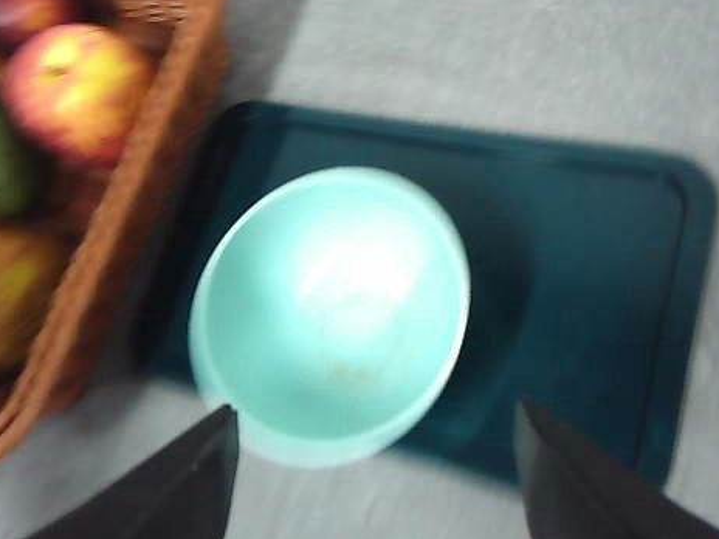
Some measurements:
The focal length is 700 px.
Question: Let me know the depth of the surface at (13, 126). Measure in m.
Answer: Estimated at 0.386 meters.

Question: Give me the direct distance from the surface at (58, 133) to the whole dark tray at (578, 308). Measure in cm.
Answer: Somewhere around 27.2 centimeters.

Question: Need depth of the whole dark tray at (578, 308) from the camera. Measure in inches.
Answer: It's 12.4 inches away.

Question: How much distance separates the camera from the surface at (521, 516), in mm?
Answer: I'd estimate 302 millimeters.

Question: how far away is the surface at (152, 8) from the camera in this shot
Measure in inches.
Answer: Around 16.7 inches.

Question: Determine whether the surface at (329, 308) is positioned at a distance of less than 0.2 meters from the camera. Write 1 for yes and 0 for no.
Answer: 0

